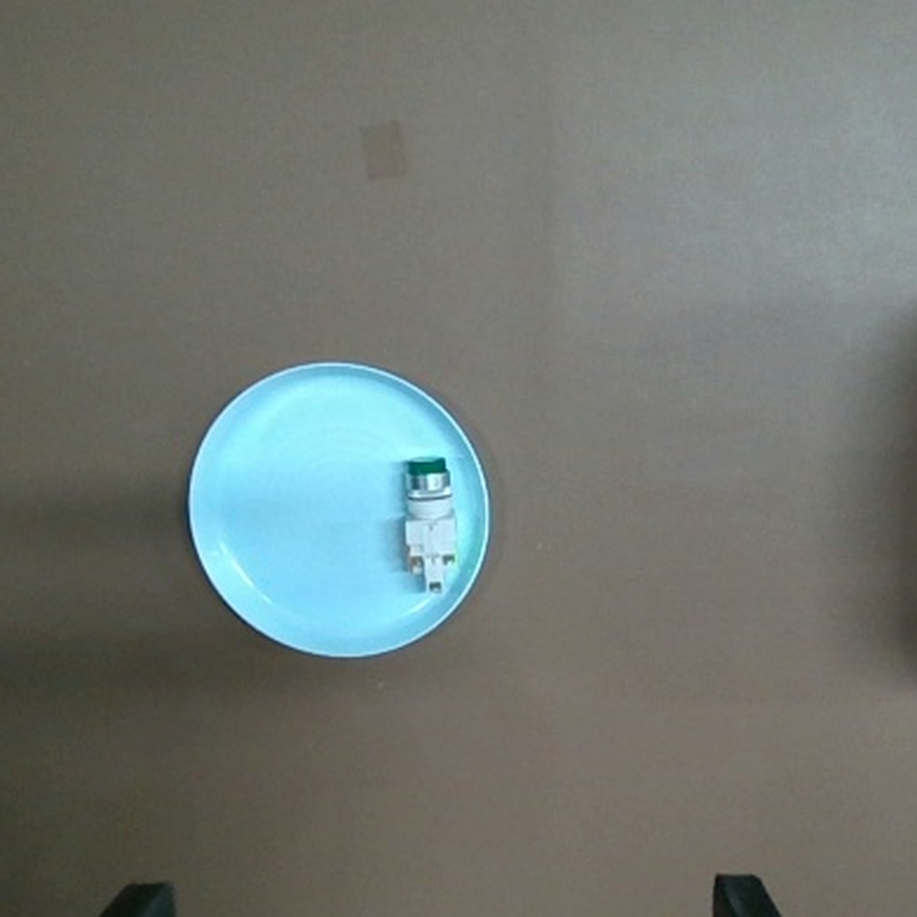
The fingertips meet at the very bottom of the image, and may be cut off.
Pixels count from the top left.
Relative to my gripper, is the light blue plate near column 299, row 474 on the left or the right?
Pretty sure it's left.

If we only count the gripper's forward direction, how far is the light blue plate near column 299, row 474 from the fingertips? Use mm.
410 mm from the fingertips.

